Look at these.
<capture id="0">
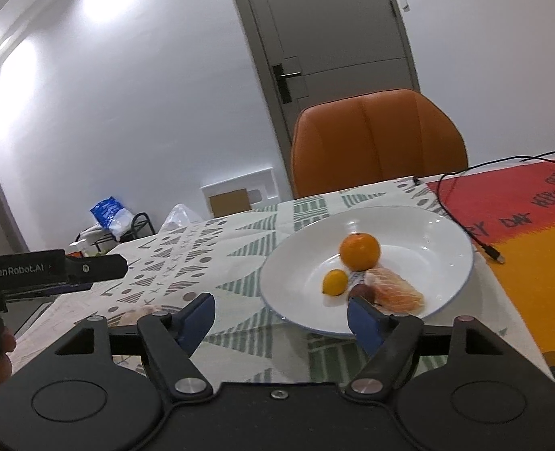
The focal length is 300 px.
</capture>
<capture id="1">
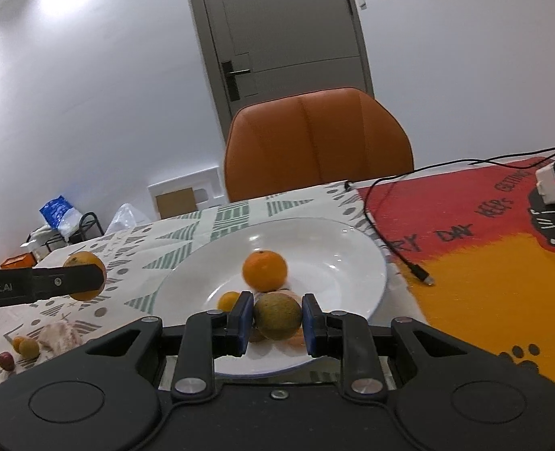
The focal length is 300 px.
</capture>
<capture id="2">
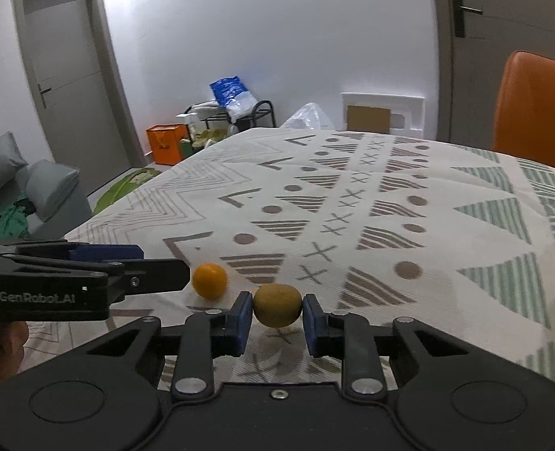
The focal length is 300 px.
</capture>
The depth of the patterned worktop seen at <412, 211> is 0.24 m.
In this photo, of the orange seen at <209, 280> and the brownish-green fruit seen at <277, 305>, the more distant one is the orange.
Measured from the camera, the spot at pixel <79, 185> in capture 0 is 1.94 m away.
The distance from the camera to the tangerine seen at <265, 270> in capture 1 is 0.28 m.
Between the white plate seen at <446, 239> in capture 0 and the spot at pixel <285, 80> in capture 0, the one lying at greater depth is the spot at pixel <285, 80> in capture 0.
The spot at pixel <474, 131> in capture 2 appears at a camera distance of 1.25 m.
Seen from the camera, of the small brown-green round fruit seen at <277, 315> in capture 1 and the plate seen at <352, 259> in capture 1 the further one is the plate.
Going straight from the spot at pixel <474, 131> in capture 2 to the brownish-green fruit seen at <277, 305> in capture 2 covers 1.60 m.
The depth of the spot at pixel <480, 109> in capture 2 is 1.17 m.
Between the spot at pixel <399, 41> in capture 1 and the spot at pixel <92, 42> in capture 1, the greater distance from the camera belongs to the spot at pixel <92, 42> in capture 1.
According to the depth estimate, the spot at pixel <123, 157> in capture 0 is 1.83 m from the camera.
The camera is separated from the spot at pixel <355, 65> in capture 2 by 1.41 m.
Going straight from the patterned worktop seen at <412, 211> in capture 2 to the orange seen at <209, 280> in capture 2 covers 0.18 m.
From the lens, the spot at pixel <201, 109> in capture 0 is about 1.67 m away.
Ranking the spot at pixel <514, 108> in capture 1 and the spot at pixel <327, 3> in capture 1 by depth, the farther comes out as the spot at pixel <327, 3> in capture 1.
